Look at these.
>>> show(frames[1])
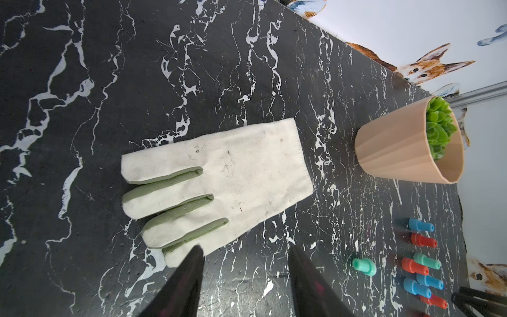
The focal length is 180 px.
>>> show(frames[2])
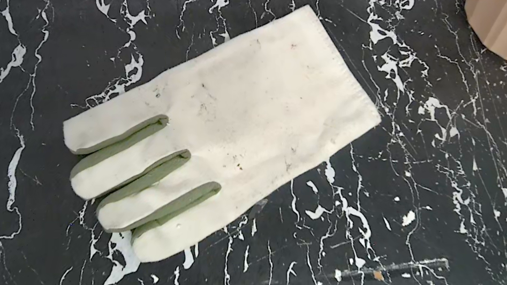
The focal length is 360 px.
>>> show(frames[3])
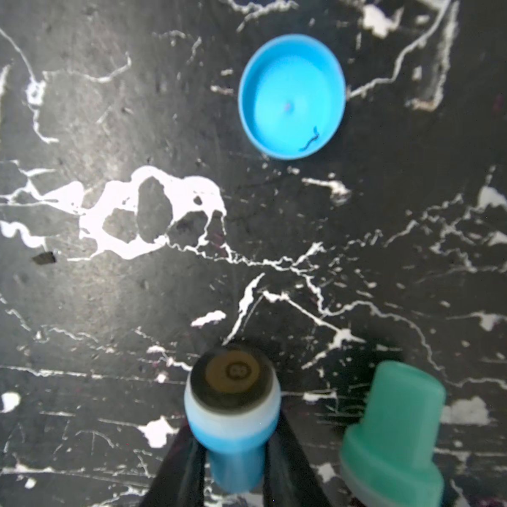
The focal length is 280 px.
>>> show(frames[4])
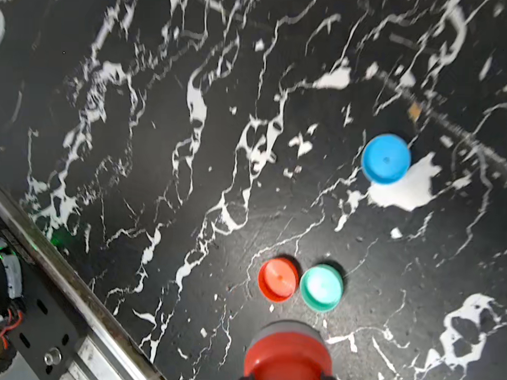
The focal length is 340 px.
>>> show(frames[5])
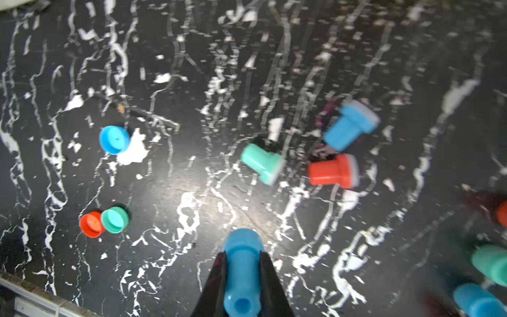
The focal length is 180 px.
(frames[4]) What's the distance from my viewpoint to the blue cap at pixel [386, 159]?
About 20 centimetres
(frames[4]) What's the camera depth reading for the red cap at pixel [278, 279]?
About 23 centimetres
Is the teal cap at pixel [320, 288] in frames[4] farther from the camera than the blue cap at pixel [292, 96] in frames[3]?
Yes
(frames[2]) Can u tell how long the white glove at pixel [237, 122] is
About 25 centimetres
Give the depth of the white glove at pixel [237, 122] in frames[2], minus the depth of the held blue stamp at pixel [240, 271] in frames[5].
24 centimetres
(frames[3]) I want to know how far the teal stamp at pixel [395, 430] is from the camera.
About 8 centimetres
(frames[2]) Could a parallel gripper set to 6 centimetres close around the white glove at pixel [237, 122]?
No
